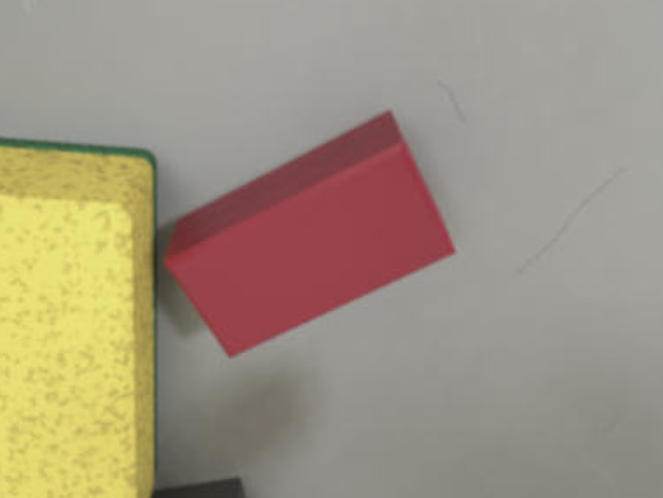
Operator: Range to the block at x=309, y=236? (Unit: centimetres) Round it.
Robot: 18 centimetres.
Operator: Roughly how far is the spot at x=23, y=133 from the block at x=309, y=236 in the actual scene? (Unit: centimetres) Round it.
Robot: 8 centimetres.
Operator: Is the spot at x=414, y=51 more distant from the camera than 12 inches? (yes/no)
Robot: No.
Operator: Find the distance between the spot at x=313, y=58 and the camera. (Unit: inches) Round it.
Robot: 8 inches.
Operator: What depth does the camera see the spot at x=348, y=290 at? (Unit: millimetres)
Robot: 190 millimetres.
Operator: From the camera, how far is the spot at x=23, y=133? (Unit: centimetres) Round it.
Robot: 20 centimetres.
